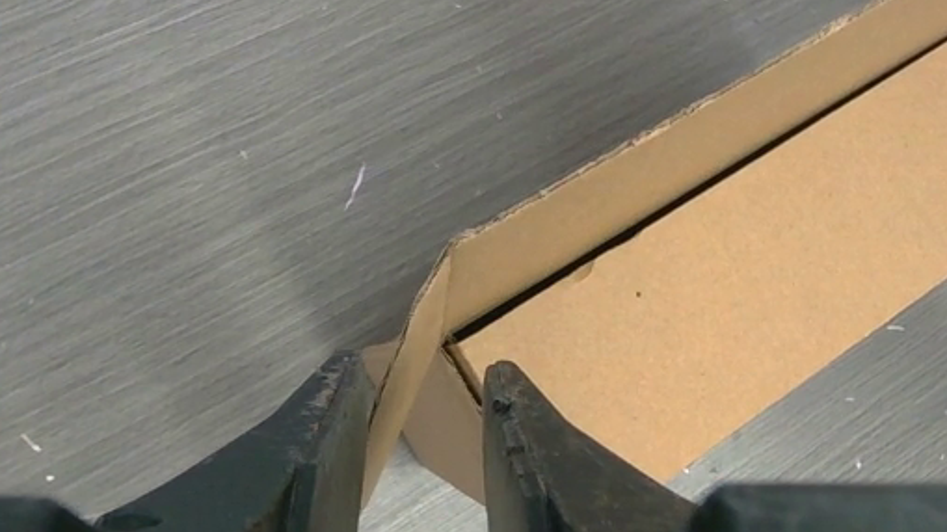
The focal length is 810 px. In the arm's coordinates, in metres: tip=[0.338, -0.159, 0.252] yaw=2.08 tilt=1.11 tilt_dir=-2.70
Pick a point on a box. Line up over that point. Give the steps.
Box: at (693, 272)
Going straight down, the gripper lands at: (351, 425)
Gap right in the image ≈ 0.078 m
Gap up in the image ≈ 0.032 m
Image right, in the arm's axes = (cos(yaw), sin(yaw)) = (cos(2.08), sin(2.08)) = (-0.487, 0.873)
Image up, in the arm's axes = (-sin(yaw), cos(yaw)) = (-0.873, -0.487)
Move = gap right × image right + gap up × image up = 0.078 × (-0.487, 0.873) + 0.032 × (-0.873, -0.487) = (-0.066, 0.053) m
Target = tip + move = (0.338, -0.159) + (-0.066, 0.053) = (0.272, -0.106) m
Distance to move = √((-0.066)² + 0.053²) = 0.085 m
Lined up before the move (within 0.02 m)? 0.085 ≥ 0.02, so no
